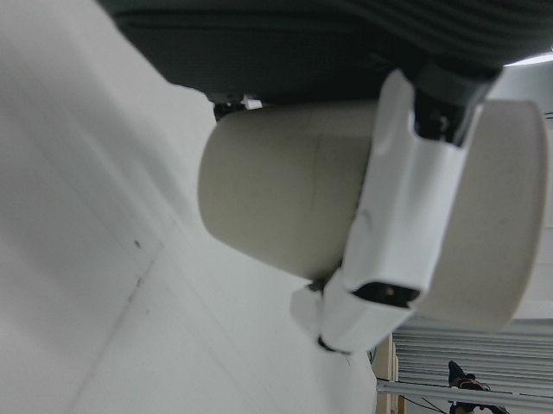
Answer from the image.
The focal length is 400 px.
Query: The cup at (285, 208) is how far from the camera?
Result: ~11.3 centimeters
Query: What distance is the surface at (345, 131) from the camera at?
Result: ~10.5 centimeters
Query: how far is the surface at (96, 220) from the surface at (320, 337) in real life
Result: ~20.9 centimeters
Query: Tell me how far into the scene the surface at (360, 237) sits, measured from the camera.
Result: ~8.4 centimeters
